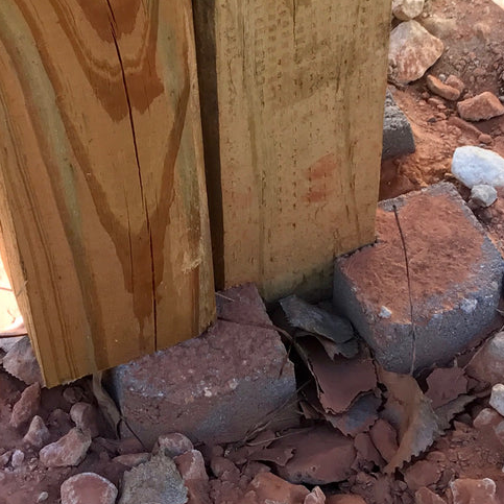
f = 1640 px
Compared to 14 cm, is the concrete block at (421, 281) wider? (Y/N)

N

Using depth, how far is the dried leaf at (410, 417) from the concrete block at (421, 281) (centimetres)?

7.2

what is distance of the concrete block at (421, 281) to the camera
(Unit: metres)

0.852

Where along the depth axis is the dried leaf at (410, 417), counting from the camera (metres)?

0.823

